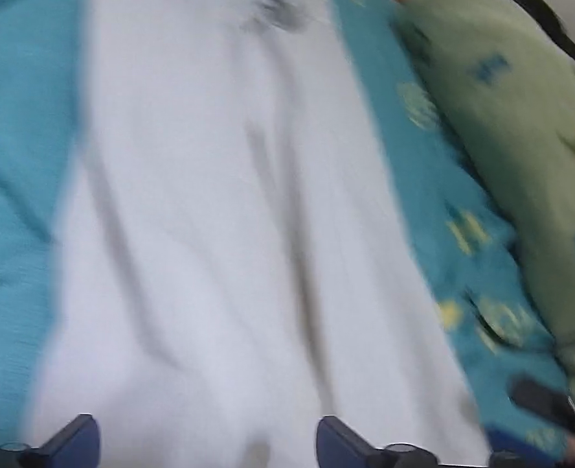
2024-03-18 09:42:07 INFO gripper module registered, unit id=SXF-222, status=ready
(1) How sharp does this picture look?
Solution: Quite blurry and out of focus
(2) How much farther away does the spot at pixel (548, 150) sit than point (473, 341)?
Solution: Approximately 0.112 m.
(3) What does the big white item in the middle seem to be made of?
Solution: Soft fabric
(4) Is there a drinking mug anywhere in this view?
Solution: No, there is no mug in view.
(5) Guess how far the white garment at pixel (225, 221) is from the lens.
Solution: Approximately 0.263 m.
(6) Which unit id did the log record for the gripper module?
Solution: The log recorded the unit id SXF-222.
